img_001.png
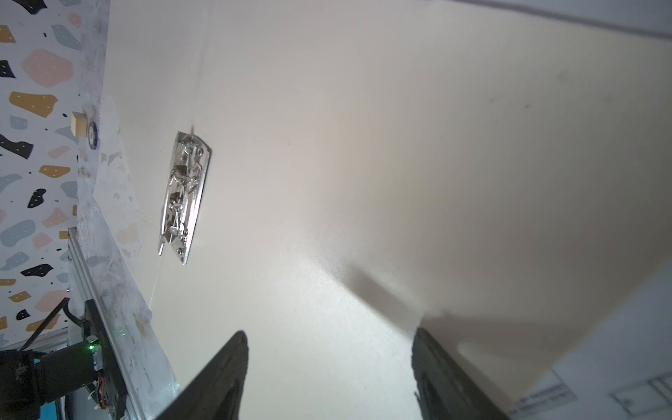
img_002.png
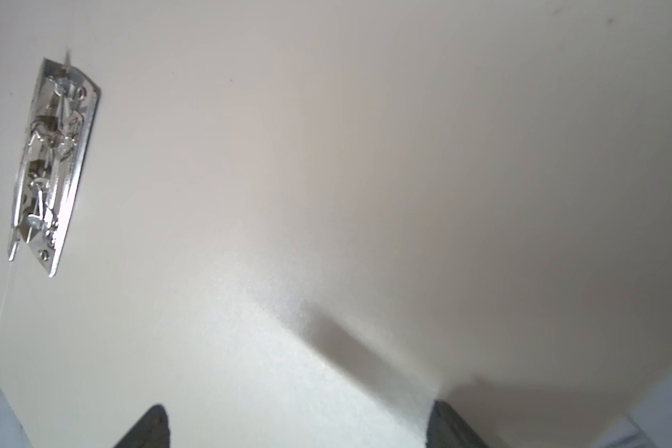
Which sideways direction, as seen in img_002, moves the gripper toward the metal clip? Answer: Left.
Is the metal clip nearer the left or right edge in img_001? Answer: Left.
